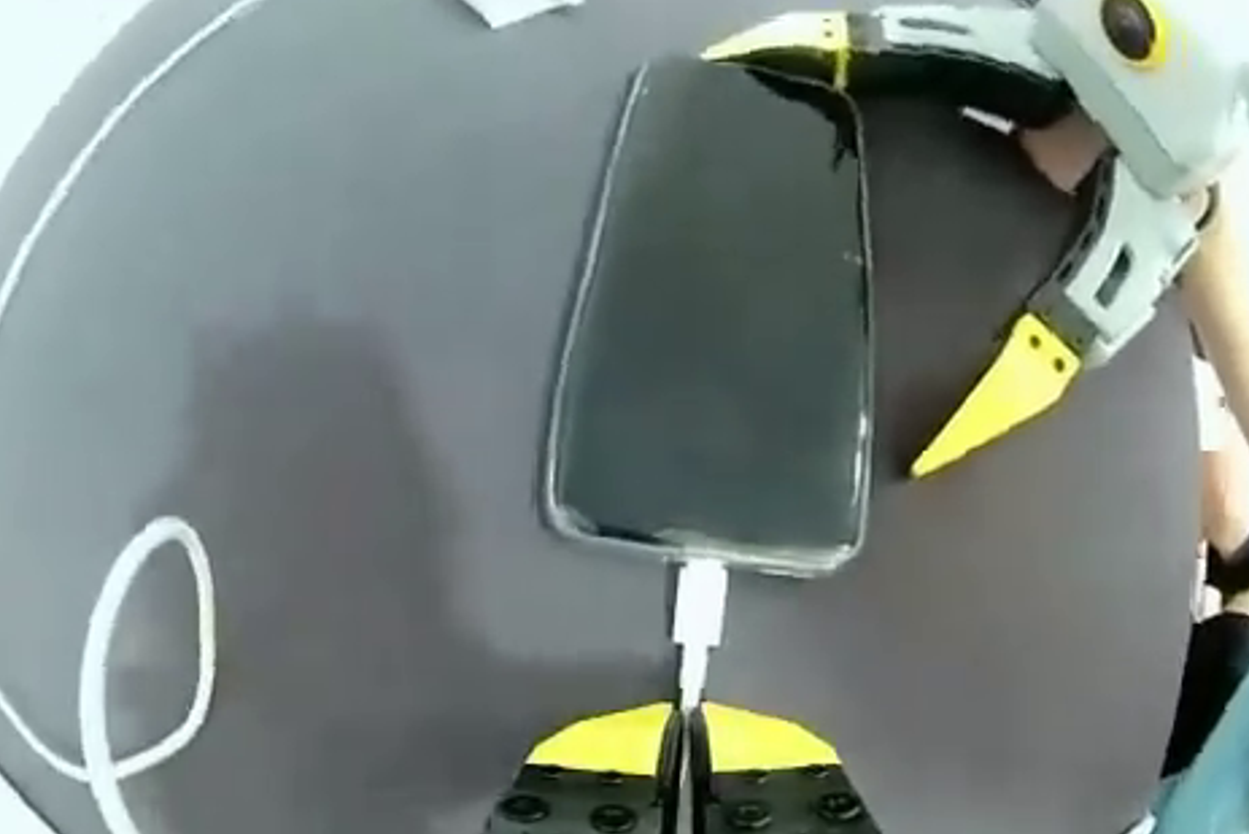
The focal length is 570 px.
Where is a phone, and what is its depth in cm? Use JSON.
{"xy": [713, 384], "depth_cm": 13.8}
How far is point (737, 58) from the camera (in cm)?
16.5
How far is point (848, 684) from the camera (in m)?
0.130
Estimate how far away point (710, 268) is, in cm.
14.5
